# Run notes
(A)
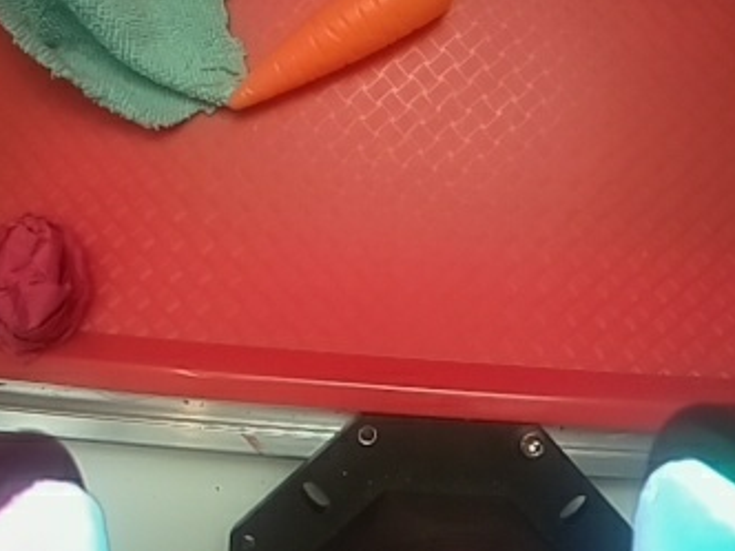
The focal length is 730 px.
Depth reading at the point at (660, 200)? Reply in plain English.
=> The estimated depth of the point at (660, 200) from the camera is 0.290 meters.
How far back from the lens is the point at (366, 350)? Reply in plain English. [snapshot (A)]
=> The depth of the point at (366, 350) is 0.290 meters.
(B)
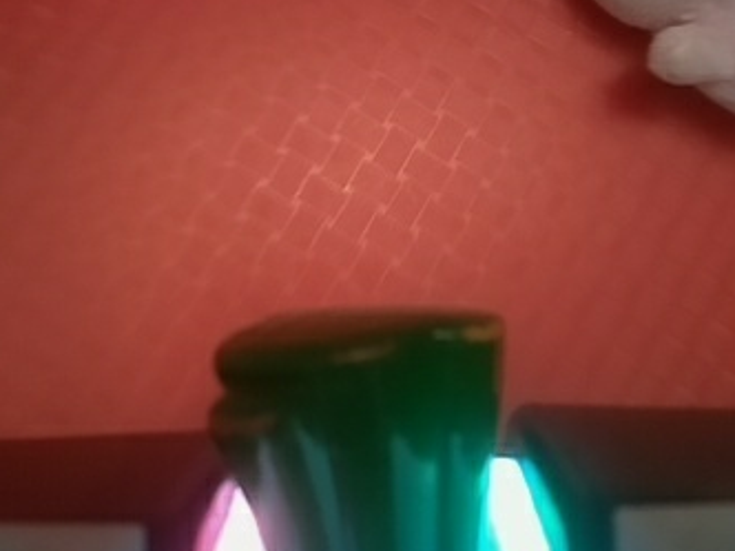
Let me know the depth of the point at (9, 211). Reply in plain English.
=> The camera sees the point at (9, 211) at a depth of 0.162 meters.
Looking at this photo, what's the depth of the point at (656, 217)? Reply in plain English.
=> In camera coordinates, the point at (656, 217) has a depth of 0.171 meters.
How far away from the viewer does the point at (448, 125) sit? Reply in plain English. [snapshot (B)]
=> The distance between the lens and the point at (448, 125) is 0.168 meters.
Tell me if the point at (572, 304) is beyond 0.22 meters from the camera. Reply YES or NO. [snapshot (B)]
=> NO
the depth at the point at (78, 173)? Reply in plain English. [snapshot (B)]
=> The image puts the point at (78, 173) at a depth of 0.163 meters.
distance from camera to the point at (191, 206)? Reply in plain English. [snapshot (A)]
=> The point at (191, 206) appears at a camera distance of 0.288 meters.
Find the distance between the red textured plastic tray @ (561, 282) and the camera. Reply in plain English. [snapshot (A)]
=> The depth at the red textured plastic tray @ (561, 282) is 0.290 meters.
